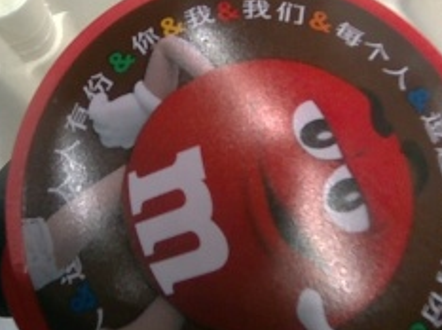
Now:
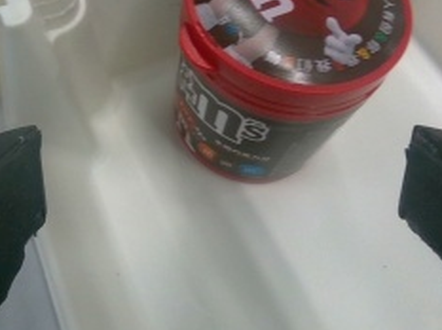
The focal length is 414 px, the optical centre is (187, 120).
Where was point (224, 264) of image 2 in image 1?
hidden
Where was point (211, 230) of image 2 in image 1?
hidden
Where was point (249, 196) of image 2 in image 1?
hidden
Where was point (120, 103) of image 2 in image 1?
hidden
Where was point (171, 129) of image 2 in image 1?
hidden
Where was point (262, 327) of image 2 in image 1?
hidden
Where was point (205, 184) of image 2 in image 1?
hidden
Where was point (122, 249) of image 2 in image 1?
hidden
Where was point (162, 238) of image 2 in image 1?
hidden
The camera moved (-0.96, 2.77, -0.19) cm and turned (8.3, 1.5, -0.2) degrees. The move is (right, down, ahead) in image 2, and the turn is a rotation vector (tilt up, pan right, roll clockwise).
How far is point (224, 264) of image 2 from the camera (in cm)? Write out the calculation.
In image 1: hidden, so can't triangulate
Estimated depth ≈ 15.2 cm
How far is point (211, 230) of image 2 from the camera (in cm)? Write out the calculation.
In image 1: hidden, so can't triangulate
Estimated depth ≈ 15.6 cm
